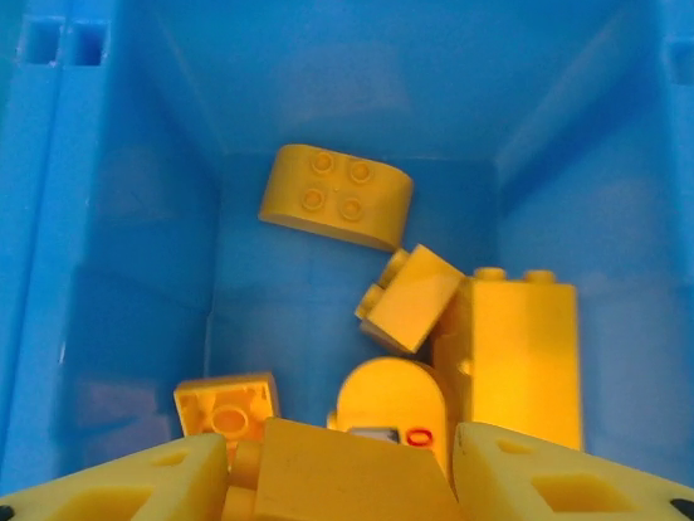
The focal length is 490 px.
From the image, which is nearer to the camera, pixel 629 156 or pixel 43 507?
pixel 43 507

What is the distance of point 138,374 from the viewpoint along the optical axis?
0.136 metres

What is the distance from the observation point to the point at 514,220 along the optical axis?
0.673ft

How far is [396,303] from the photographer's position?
164 mm

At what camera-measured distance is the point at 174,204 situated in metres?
0.160

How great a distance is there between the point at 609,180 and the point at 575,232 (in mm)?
22

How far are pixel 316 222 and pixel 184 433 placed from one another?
3.70 inches

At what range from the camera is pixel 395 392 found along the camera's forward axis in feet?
0.553

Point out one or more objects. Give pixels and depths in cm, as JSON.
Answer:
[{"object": "orange brick", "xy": [357, 510], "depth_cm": 7.4}]

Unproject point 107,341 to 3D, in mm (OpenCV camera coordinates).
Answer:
(-58, 20, 116)

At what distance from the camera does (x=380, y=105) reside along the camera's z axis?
0.183 metres

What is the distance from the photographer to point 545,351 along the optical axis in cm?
14.5

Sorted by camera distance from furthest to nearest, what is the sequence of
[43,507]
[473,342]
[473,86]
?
[473,86]
[473,342]
[43,507]

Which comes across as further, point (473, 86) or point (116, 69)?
point (473, 86)

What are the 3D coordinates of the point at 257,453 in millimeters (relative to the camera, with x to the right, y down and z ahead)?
(-16, 34, 87)

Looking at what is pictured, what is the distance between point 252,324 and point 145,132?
9.7 cm

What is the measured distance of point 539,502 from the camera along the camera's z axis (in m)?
0.063

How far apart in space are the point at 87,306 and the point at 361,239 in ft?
0.395
